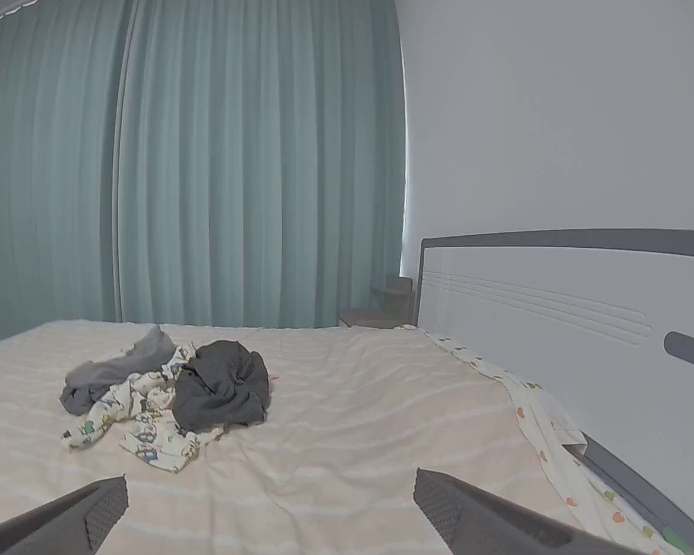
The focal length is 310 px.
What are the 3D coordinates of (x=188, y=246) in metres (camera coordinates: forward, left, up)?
(1.576, 0.874, 0.194)

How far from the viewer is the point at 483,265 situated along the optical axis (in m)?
1.043

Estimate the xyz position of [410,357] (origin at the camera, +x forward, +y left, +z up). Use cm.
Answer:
(84.4, -17.9, -21.4)

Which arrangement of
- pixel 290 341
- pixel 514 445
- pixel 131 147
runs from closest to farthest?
pixel 514 445 < pixel 290 341 < pixel 131 147

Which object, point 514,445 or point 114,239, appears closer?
point 514,445

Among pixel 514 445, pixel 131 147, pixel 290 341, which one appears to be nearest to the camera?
pixel 514 445

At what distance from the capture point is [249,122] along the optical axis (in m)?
1.616

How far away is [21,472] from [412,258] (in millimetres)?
1738

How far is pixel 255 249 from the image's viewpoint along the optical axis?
167.8 centimetres

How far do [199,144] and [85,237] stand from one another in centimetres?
88.6

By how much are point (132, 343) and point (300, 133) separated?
4.591ft

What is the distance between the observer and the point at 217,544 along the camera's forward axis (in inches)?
10.28

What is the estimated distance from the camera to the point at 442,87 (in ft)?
4.399

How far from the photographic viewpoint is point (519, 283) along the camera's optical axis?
855 mm

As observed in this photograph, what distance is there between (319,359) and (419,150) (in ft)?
4.031

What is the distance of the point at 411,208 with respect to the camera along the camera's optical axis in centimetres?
174.9

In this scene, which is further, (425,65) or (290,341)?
(425,65)

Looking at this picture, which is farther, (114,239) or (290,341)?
(114,239)

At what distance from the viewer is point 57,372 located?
621 millimetres

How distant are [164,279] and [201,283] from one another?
0.724ft

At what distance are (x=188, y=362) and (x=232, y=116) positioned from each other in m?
1.472

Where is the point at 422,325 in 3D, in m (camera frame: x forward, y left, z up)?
(1.489, -0.367, -0.220)

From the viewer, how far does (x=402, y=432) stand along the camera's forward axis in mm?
542
